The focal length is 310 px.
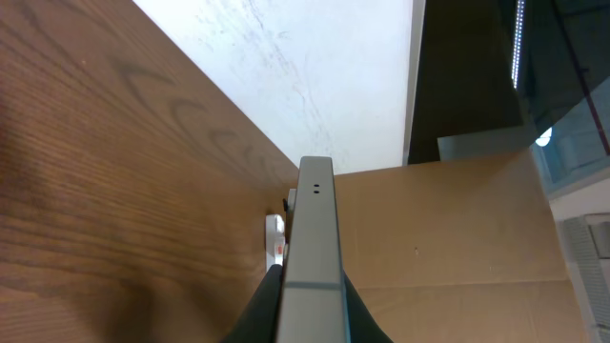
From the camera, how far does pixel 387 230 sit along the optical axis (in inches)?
41.10

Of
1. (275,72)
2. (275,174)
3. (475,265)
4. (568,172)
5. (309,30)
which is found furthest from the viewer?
(568,172)

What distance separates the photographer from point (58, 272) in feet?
0.879

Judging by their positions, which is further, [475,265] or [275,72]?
[475,265]

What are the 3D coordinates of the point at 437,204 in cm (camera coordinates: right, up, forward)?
(43.0, -10.7, 101.8)

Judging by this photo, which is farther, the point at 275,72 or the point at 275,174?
the point at 275,174

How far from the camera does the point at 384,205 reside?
107.5cm

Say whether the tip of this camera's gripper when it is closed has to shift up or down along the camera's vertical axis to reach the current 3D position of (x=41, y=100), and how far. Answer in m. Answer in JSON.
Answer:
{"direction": "up", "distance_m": 0.097}

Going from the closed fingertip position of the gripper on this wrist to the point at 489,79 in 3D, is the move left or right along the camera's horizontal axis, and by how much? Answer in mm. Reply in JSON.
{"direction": "right", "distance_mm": 418}

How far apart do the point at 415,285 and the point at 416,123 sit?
50.0 centimetres

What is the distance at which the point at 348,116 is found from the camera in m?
0.741

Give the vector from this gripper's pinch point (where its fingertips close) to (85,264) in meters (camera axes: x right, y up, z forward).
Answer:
(-0.210, -0.054, 0.196)

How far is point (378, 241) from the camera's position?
1040 mm

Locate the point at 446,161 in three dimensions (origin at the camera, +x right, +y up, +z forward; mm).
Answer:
(475, 35, 1055)

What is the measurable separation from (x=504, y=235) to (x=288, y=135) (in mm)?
715

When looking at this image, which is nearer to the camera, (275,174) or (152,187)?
(152,187)

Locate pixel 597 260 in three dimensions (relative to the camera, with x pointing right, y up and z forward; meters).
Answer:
(2.454, -0.752, 2.597)

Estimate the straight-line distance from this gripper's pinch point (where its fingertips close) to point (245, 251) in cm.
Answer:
55.6

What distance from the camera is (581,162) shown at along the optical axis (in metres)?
2.436

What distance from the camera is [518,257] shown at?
89.8 centimetres

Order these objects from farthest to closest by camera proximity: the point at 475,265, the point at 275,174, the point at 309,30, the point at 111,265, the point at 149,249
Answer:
the point at 475,265
the point at 275,174
the point at 309,30
the point at 149,249
the point at 111,265

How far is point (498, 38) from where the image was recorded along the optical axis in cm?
58.1

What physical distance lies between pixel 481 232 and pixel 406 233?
8.80 inches

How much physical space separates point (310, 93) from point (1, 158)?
1.603 ft

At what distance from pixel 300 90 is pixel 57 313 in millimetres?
497

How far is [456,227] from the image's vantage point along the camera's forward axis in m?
0.977

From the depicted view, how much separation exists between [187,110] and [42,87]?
0.720 feet
